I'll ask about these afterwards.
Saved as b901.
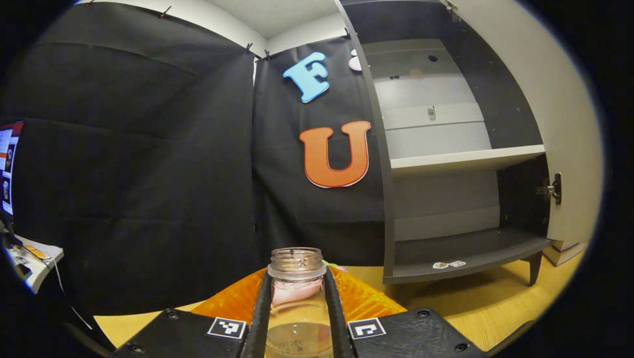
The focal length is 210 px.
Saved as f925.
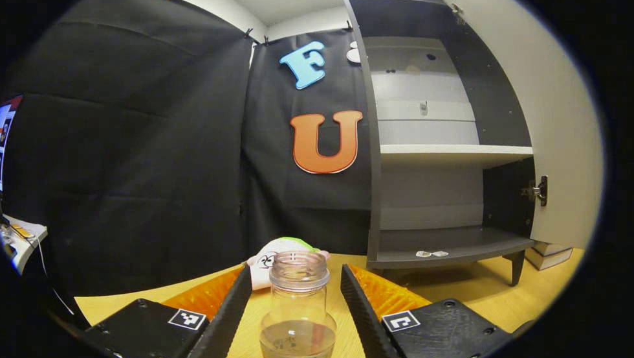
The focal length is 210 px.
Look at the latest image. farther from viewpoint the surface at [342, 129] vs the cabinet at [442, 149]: surface at [342, 129]
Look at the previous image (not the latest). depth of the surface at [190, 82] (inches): 26.4
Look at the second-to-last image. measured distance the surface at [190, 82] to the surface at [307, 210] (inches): 31.2
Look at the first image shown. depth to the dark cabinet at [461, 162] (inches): 10.1
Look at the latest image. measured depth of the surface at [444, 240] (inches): 14.2
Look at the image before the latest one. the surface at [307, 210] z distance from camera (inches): 31.2
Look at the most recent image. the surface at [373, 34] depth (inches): 21.8
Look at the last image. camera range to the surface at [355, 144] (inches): 29.1
